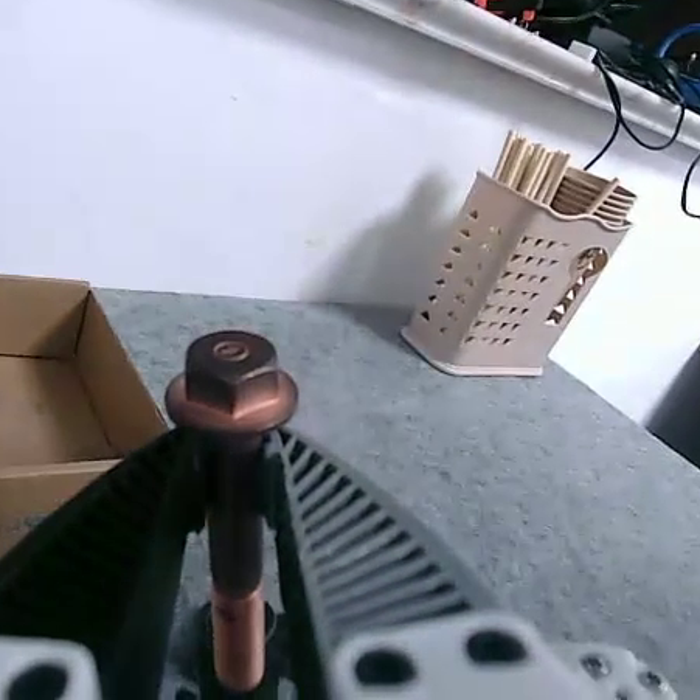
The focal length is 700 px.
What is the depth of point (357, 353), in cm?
56.5
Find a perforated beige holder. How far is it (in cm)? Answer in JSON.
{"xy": [522, 264], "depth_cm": 55.4}
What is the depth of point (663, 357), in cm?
100.1
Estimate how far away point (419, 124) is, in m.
0.576
